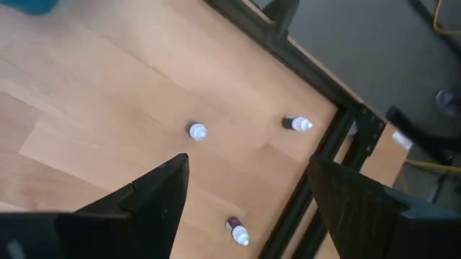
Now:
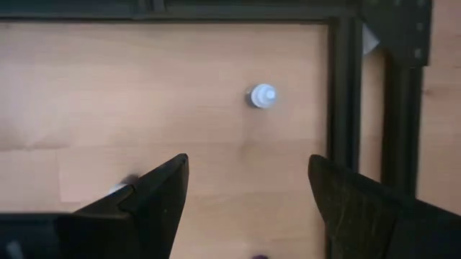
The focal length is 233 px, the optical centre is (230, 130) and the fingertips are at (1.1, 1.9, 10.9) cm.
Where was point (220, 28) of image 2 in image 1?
[290, 74]
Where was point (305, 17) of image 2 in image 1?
[334, 98]
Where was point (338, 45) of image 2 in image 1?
[339, 121]
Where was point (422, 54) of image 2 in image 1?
[370, 150]
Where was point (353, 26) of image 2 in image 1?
[351, 117]
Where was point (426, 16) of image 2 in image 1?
[379, 133]
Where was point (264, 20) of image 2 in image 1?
[315, 86]
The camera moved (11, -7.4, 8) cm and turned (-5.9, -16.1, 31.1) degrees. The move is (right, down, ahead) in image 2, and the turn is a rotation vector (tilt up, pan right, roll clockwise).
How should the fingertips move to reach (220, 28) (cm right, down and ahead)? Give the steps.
Match in image 1: (290, 74)
Lens distortion: small
With the camera's turn undone = (290, 74) rotated by (5.9, 16.1, -31.1) degrees = (315, -4)
Shift in x = 315 - 220 = 95 px
Pixels from centre = 315 - 230 = 85 px
Depth = (focal length * move right - pixels from centre * move ahead) / shift = (233 * 11 - 85 * 8) / 95 = (2563 - 680) / 95 = 1883 / 95 = 19.8 cm
Right of the camera = (x - centre x) * depth / focal length = (220 - 230) * 19.8 / 233 = -0.8 cm
Down from the camera = (y - centre y) * depth / focal length = (28 - 130) * 19.8 / 233 = -8.7 cm
Offset = (right, down, depth) - fingertips = (-0.8, -8.7, 19.8) - (1.1, 1.9, 10.9) = (-1.9, -10.6, 8.9) cm
Is that point where the fingertips would close? no
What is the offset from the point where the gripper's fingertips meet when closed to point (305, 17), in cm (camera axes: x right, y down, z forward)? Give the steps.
Match in image 1: (334, 98)
Lens distortion: small
With the camera's turn undone = (334, 98) rotated by (5.9, 16.1, -31.1) degrees = (380, -14)
Shift in x = 380 - 305 = 75 px
Pixels from centre = 380 - 230 = 150 px
Depth = (focal length * move right - pixels from centre * move ahead) / shift = (233 * 11 - 150 * 8) / 75 = (2563 - 1200) / 75 = 1363 / 75 = 18.2 cm
Right of the camera = (x - centre x) * depth / focal length = (305 - 230) * 18.2 / 233 = 5.9 cm
Down from the camera = (y - centre y) * depth / focal length = (17 - 130) * 18.2 / 233 = -8.8 cm
Offset = (right, down, depth) - fingertips = (5.9, -8.8, 18.2) - (1.1, 1.9, 10.9) = (4.8, -10.7, 7.3) cm
Is that point where the fingertips would close? no
